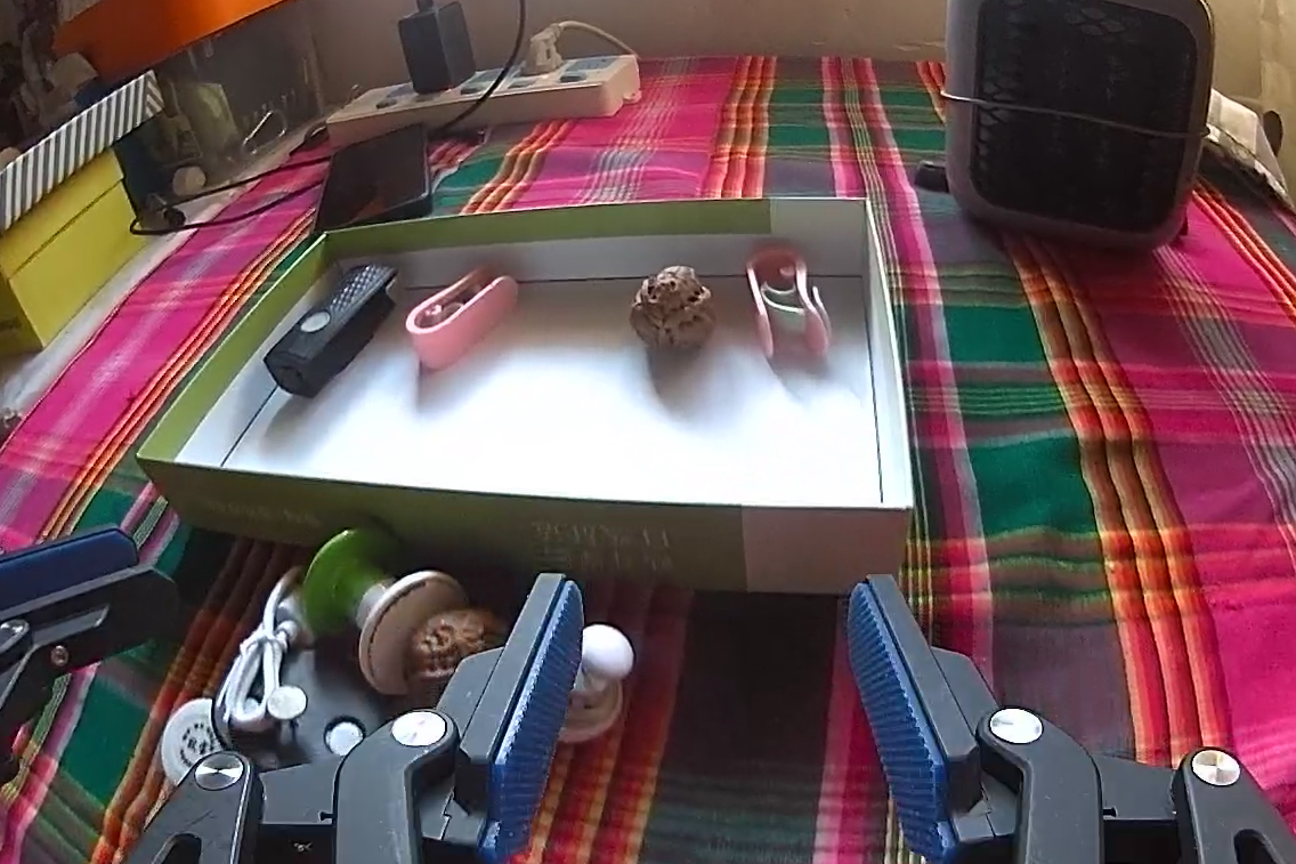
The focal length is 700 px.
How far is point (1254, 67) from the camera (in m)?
0.443
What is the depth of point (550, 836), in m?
0.133
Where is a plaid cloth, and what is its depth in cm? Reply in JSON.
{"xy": [1199, 507], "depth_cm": 17.7}
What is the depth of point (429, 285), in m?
0.296
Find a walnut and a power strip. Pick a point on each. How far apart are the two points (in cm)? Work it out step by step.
Walnut: at (672, 306), depth ≈ 23.0 cm
Power strip: at (590, 85), depth ≈ 43.3 cm
Offset across the image ≈ 19.9 cm
Depth offset = 43.3 − 23.0 = 20.3 cm
Distance = √(offset across the image² + depth offset²) = √(19.9² + 20.3²) = 28.4 cm
